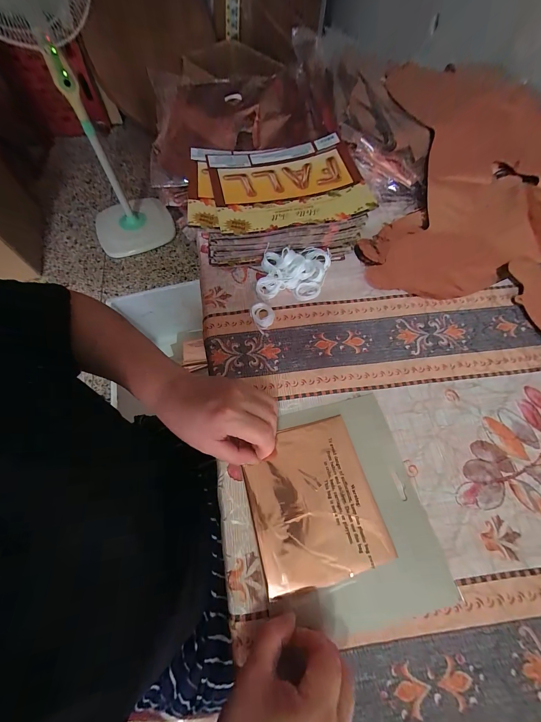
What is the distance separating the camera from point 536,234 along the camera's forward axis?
0.413 metres

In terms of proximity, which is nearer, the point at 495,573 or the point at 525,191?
the point at 495,573

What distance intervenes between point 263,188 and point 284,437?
0.321m

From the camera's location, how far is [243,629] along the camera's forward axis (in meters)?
0.226

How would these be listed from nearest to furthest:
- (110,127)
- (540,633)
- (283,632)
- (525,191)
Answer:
(283,632)
(540,633)
(525,191)
(110,127)

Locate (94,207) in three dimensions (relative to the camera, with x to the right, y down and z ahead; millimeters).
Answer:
(-901, -781, 1367)

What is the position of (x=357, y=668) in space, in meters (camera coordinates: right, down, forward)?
(0.071, 0.252, 0.216)

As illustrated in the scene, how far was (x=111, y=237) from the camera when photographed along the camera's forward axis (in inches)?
50.00

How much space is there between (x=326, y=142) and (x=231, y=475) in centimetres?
45.8

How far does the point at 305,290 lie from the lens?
14.36 inches

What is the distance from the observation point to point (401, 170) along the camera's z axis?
395 millimetres

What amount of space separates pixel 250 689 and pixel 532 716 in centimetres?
22.5

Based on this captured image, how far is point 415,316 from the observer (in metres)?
0.359

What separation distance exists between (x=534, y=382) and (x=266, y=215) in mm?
378

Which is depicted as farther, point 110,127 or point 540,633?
point 110,127

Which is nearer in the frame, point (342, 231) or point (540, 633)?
point (540, 633)

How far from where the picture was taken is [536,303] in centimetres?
36.1

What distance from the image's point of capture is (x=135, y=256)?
4.099 feet

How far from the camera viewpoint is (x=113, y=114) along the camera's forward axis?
5.022 ft

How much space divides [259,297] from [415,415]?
24.0cm

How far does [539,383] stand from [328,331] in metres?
0.252

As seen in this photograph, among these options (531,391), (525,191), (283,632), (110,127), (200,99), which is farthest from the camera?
(110,127)

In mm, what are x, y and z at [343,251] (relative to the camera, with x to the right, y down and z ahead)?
(105, -157, 390)
